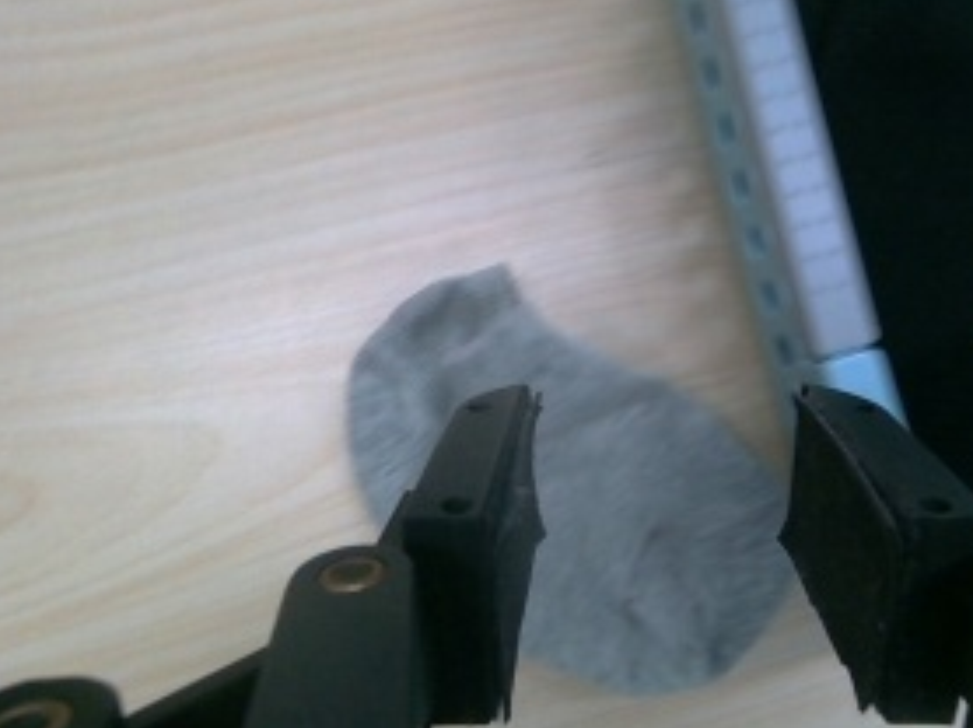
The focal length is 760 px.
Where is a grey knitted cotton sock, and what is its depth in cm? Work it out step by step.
Location: (659, 565)
Edges: (381, 326), (747, 646)
Size in pixels = sqrt((747 - 381)^2 + (646 - 326)^2) = 486 px
True size ≈ 13.5 cm
Depth = focal length * true size / size in pixels = 760 * 13.5 / 486 = 21.1 cm
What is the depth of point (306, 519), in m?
0.205
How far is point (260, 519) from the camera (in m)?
0.204
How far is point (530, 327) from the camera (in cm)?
21.2
